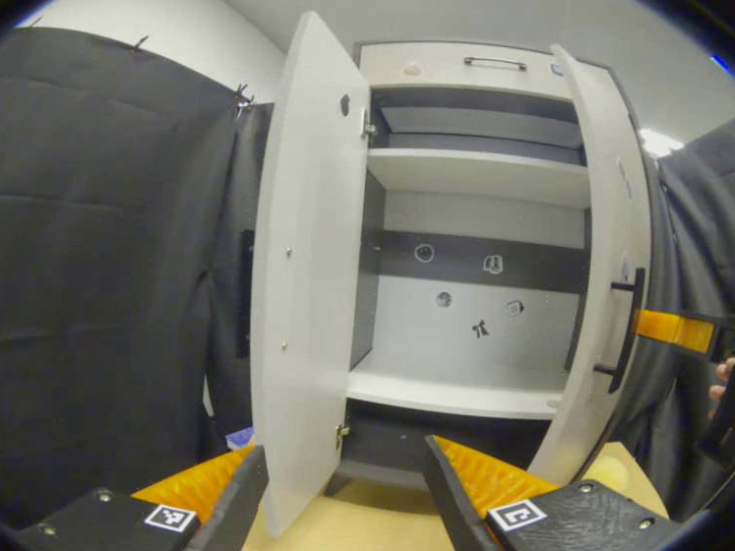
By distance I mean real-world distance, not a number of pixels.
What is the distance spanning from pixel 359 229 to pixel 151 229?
0.793 m

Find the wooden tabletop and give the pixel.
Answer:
(336, 550)

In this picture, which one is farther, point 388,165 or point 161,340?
point 161,340

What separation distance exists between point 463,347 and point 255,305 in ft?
2.043

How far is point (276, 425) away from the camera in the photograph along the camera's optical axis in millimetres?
286

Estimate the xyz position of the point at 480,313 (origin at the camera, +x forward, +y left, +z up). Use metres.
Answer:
(0.739, -0.282, -0.103)

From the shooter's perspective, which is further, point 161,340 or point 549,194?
point 161,340

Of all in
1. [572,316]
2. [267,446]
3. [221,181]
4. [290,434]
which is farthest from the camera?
[221,181]

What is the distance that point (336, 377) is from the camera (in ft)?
1.504

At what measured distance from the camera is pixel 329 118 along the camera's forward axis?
0.345 metres

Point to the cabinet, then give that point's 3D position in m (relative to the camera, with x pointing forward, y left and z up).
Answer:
(468,225), at (0.741, -0.252, 0.140)

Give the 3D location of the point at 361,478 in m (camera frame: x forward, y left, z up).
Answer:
(0.484, 0.000, -0.438)

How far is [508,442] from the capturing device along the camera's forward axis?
1.975 ft

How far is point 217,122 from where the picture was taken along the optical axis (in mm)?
1051

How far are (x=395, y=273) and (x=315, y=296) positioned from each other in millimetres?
441

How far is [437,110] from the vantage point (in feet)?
1.977

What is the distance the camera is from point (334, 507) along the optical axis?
0.488 m

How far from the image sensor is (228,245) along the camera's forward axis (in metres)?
1.084

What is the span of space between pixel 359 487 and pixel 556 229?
0.850m
